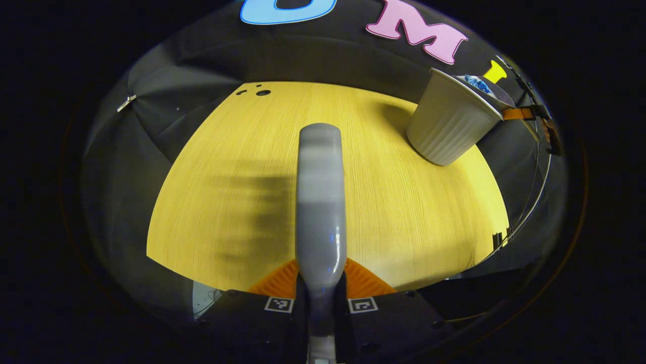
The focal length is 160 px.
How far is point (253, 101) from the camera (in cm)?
43.5
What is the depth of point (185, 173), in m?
0.267
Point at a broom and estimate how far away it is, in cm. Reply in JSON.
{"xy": [320, 202], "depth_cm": 11.6}
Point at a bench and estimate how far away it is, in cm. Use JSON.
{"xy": [227, 167], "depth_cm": 28.8}
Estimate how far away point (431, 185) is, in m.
0.317
